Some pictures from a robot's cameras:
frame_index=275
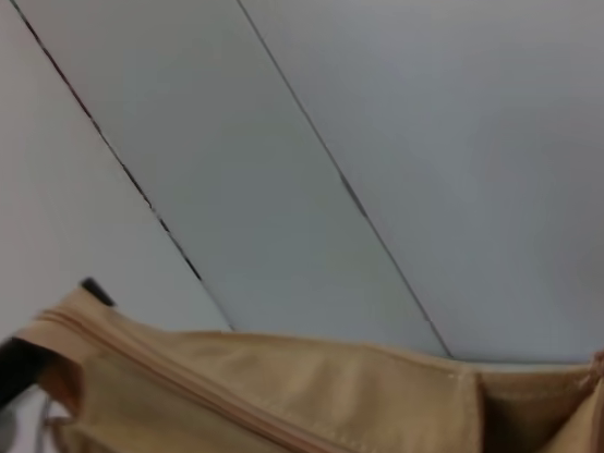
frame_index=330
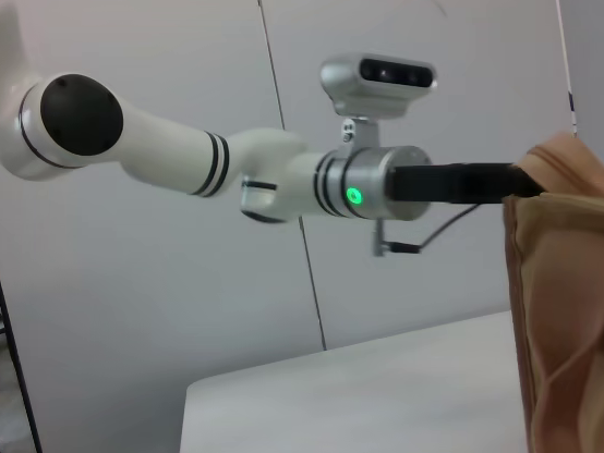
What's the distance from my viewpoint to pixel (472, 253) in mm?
947 millimetres from the camera.

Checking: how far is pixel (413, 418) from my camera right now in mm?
Its depth is about 667 millimetres.

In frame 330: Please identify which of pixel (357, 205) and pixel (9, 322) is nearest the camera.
That would be pixel (357, 205).

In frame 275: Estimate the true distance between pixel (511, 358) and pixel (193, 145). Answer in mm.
I get 468 millimetres.

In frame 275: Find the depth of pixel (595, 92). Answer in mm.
Roughly 549 millimetres from the viewpoint.

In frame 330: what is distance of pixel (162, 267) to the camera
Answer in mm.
Close to 871 millimetres.

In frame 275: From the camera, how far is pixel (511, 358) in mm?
Roughly 764 millimetres.

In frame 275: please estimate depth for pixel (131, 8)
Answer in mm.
Pixel (131, 8) sits about 784 millimetres away.

